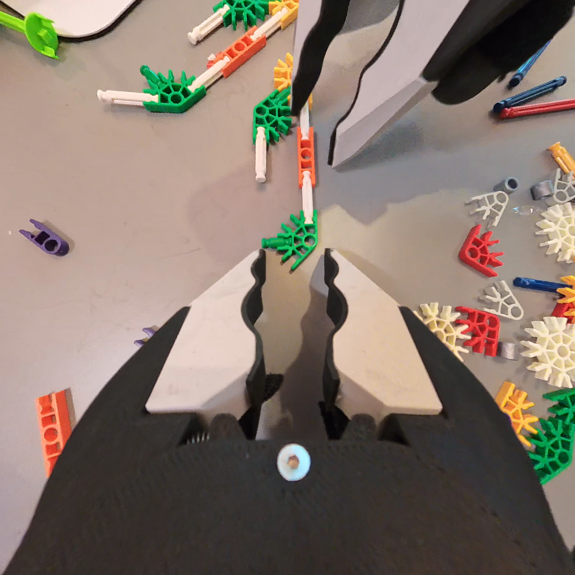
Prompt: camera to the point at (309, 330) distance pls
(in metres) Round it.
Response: Roughly 0.15 metres.

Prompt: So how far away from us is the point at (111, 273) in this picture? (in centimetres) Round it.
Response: Approximately 15 centimetres.

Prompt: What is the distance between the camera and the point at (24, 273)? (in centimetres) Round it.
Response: About 15 centimetres.

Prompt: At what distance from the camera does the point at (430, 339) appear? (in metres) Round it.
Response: That's 0.08 metres.

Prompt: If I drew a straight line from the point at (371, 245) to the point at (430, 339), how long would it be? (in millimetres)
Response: Straight line: 89 millimetres.

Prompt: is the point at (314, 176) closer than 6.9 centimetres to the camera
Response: no

